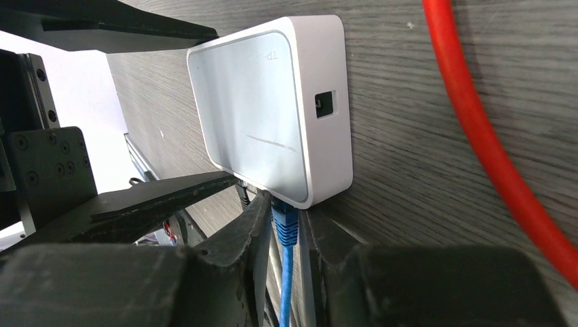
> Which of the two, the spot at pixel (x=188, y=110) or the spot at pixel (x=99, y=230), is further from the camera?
Probably the spot at pixel (x=188, y=110).
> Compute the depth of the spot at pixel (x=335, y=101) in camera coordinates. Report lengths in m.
Approximately 0.106 metres.
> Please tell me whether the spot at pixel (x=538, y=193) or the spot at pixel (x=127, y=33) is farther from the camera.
Farther: the spot at pixel (x=127, y=33)
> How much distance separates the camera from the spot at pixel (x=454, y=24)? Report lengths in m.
Estimated at 0.069 metres.
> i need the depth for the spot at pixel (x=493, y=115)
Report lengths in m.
It's roughly 0.073 metres from the lens.
